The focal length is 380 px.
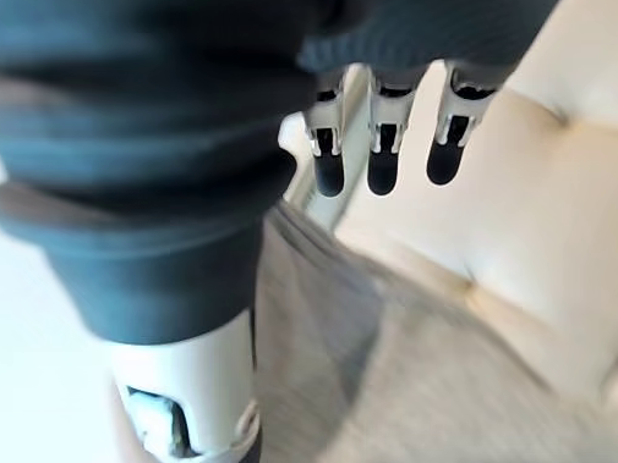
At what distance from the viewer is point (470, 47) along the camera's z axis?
84 mm

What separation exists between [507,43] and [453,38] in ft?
0.040

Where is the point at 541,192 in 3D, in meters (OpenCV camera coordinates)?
(0.277, -0.046, 0.469)

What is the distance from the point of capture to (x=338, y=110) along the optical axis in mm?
148

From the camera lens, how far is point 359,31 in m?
0.073

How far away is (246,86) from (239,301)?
3.5 cm

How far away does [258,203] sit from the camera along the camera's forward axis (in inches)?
2.47

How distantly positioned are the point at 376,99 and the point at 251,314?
10.6 cm

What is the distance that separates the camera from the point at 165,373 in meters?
0.062

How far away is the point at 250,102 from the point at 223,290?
1.11 inches

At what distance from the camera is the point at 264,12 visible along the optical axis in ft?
0.164

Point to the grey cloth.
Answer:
[449,419]

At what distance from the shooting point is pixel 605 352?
420mm

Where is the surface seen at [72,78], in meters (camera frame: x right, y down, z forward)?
(-0.025, -0.016, 0.042)

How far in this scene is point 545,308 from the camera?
0.445 metres

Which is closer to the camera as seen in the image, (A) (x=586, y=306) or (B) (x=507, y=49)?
(B) (x=507, y=49)

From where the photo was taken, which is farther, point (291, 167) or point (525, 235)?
point (525, 235)
